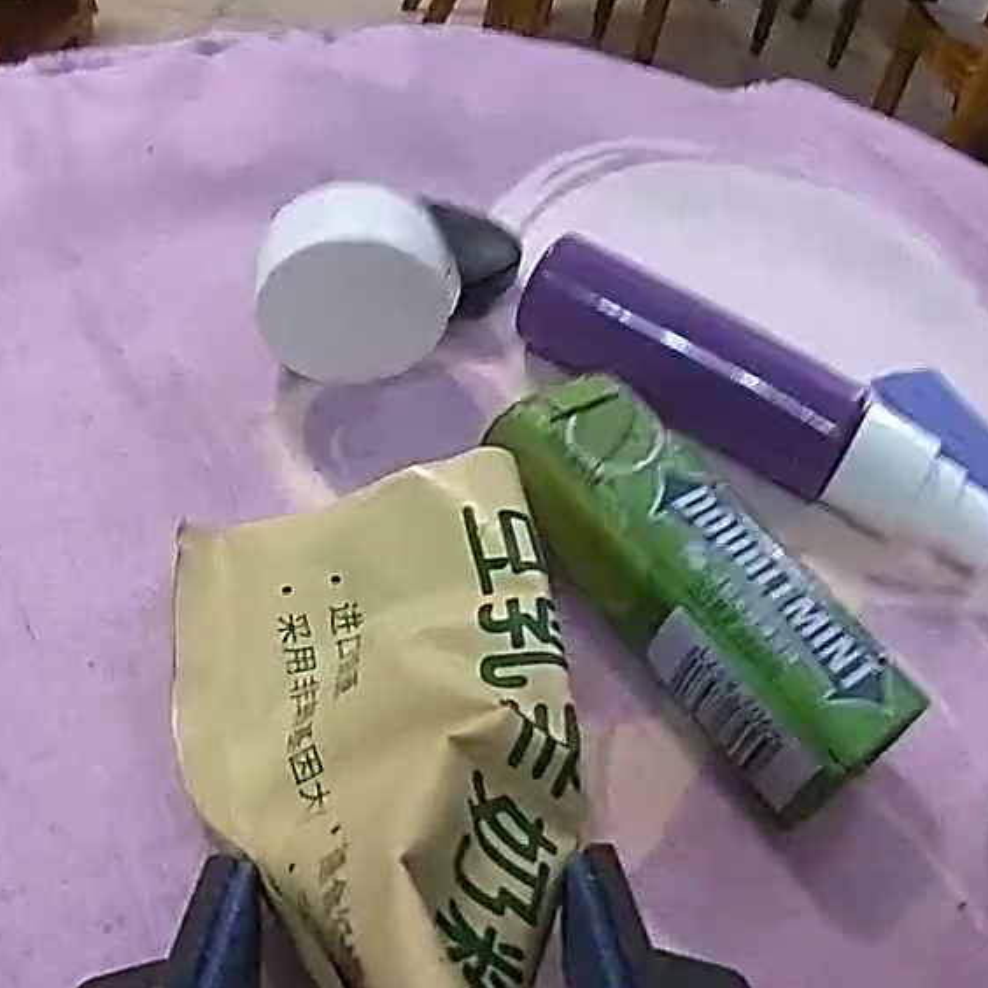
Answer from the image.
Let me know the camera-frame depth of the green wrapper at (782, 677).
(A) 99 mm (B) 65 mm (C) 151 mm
(C) 151 mm
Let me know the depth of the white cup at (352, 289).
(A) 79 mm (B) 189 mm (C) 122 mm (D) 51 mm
(B) 189 mm
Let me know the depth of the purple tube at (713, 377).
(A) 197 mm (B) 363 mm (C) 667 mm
(A) 197 mm
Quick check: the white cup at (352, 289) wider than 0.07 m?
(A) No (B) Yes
(A) No
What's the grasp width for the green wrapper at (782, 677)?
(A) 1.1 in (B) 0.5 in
(A) 1.1 in
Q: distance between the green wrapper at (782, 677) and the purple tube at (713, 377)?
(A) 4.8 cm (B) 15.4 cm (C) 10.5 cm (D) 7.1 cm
(D) 7.1 cm
